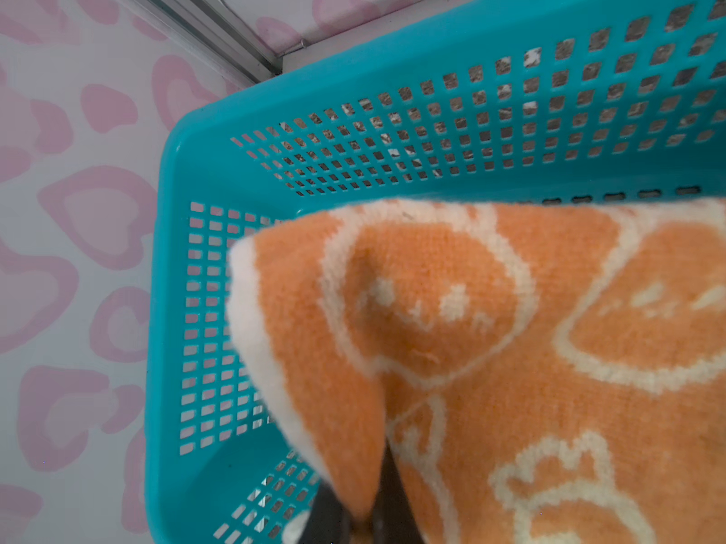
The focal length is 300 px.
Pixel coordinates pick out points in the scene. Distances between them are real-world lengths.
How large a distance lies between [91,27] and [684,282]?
0.344 metres

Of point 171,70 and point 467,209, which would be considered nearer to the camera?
point 467,209

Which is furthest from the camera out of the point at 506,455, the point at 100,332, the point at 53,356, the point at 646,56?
the point at 100,332

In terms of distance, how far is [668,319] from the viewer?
0.074 m

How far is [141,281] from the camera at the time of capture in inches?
9.88

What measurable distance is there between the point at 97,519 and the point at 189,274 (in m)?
0.195

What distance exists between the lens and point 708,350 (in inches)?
2.96

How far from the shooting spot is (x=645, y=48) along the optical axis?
0.113 m

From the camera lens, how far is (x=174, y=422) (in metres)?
0.203

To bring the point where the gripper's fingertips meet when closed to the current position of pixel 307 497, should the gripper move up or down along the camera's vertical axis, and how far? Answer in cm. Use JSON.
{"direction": "down", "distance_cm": 9.4}

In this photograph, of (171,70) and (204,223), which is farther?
(171,70)

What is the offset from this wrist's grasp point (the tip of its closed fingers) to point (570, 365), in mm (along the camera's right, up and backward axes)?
(55, 29, 16)

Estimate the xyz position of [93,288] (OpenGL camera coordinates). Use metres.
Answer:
(-0.200, -0.011, -0.223)

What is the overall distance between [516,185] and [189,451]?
0.279m

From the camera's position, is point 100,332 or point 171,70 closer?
point 100,332

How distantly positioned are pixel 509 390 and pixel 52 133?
0.296 meters

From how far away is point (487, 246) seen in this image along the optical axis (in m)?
0.064

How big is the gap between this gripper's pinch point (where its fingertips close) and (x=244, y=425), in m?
0.188

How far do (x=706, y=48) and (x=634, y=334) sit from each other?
0.113 meters

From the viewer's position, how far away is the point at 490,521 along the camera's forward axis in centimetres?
9.4

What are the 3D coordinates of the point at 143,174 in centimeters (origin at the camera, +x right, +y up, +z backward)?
(-18.1, 7.5, -24.8)

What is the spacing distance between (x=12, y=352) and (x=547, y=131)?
13.24 inches

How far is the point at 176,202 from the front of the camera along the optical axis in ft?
0.671

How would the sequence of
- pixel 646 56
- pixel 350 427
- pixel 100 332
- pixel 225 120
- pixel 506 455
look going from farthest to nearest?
pixel 100 332, pixel 225 120, pixel 646 56, pixel 506 455, pixel 350 427

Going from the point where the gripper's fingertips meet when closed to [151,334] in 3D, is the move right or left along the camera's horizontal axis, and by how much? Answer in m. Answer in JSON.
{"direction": "left", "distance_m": 0.139}

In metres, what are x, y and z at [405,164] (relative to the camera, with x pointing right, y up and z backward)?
(0.027, 0.065, -0.199)

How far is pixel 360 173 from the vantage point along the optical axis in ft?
0.726
